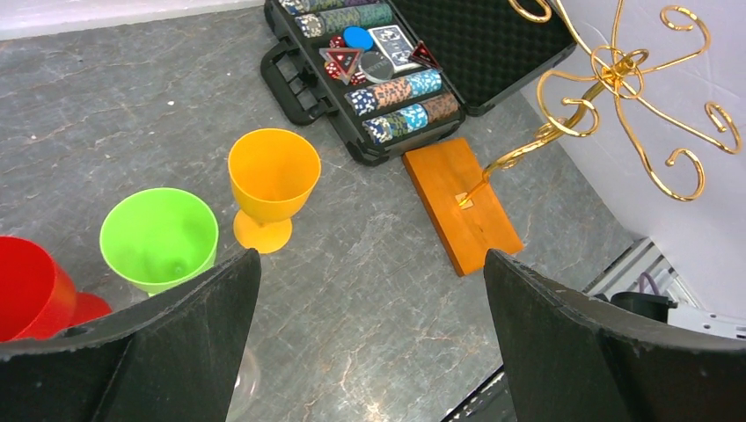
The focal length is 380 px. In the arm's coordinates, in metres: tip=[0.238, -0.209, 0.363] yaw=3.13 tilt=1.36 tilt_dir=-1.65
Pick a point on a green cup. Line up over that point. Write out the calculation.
Green cup: pixel (159, 228)
Where the gripper would land: (282, 355)
Offset right in the image ≈ -0.136 m
Offset up in the image ≈ 0.098 m
Image right, in the arm's axes = (cos(yaw), sin(yaw)) = (cos(3.13), sin(3.13)) = (-1.000, 0.012)
Image up, in the arm's axes = (-sin(yaw), cos(yaw)) = (-0.012, -1.000)
Move = offset right × image right + offset up × image up = -0.136 × (-1.000, 0.012) + 0.098 × (-0.012, -1.000) = (0.135, -0.100) m
Goal = tip + move = (0.238, -0.209) + (0.135, -0.100) = (0.373, -0.309) m
Length of the move = √(0.135² + (-0.100)²) = 0.168 m
Lined up to begin with (within 0.02 m)? 0.168 ≥ 0.02, so no
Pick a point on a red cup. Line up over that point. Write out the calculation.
Red cup: pixel (37, 287)
Where the gripper would land: (282, 355)
Offset right in the image ≈ -0.221 m
Offset up in the image ≈ 0.038 m
Image right, in the arm's axes = (cos(yaw), sin(yaw)) = (cos(3.13), sin(3.13)) = (-1.000, 0.012)
Image up, in the arm's axes = (-sin(yaw), cos(yaw)) = (-0.012, -1.000)
Move = offset right × image right + offset up × image up = -0.221 × (-1.000, 0.012) + 0.038 × (-0.012, -1.000) = (0.221, -0.041) m
Goal = tip + move = (0.238, -0.209) + (0.221, -0.041) = (0.459, -0.250) m
Length of the move = √(0.221² + (-0.041)²) = 0.225 m
Lined up to begin with (within 0.02 m)? 0.225 ≥ 0.02, so no
